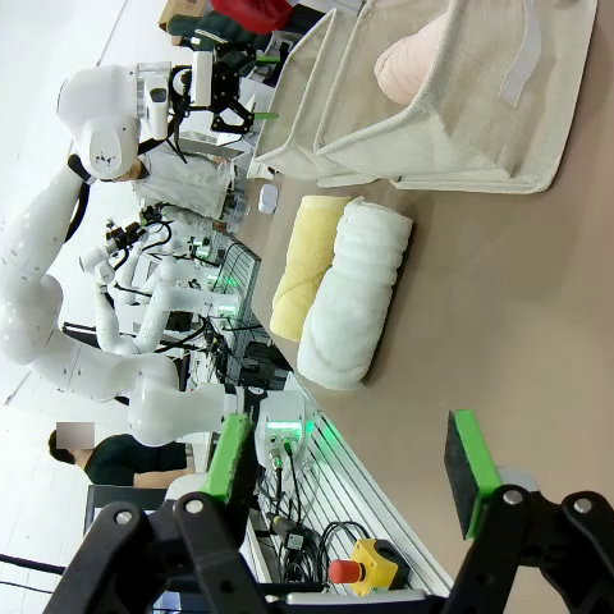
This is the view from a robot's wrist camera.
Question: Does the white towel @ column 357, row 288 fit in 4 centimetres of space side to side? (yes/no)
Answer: no

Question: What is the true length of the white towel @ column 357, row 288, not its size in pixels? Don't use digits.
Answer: twenty-one centimetres

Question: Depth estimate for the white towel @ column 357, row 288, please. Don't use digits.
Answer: forty-nine centimetres

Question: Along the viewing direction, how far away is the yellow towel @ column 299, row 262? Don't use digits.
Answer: sixty-five centimetres

